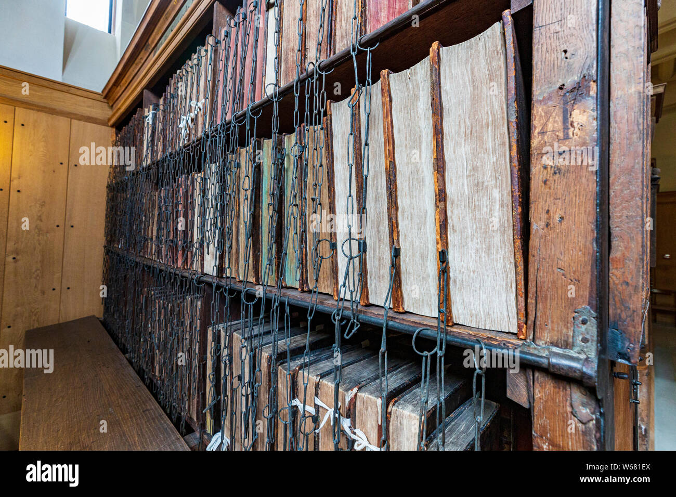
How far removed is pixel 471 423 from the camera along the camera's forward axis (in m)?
0.44

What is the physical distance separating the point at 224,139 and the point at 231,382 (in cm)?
67

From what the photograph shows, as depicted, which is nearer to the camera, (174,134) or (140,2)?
(174,134)

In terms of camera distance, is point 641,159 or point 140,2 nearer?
point 641,159

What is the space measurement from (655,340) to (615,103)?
4250 millimetres

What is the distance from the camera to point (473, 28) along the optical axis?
0.46 m

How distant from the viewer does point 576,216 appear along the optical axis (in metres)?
0.32

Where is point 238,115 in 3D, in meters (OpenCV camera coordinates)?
(-0.27, -0.36, 0.77)

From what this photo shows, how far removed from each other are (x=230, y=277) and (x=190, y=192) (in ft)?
1.43

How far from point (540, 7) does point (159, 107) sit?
160cm

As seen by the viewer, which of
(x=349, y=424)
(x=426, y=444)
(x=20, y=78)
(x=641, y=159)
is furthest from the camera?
(x=20, y=78)

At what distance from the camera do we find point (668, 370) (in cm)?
241

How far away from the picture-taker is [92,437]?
92 cm

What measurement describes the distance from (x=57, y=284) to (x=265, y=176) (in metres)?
2.16

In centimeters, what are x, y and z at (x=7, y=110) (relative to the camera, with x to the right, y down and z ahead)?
(-203, -85, 174)

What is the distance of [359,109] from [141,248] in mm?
1500

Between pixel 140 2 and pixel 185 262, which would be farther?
pixel 140 2

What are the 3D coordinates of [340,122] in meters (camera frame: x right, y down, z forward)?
(0.01, -0.24, 0.54)

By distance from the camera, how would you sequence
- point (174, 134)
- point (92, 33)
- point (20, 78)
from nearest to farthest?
point (174, 134), point (20, 78), point (92, 33)

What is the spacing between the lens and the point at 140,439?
919 millimetres

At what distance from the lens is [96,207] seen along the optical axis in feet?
6.91

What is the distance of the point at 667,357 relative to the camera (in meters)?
2.64

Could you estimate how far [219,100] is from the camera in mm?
915
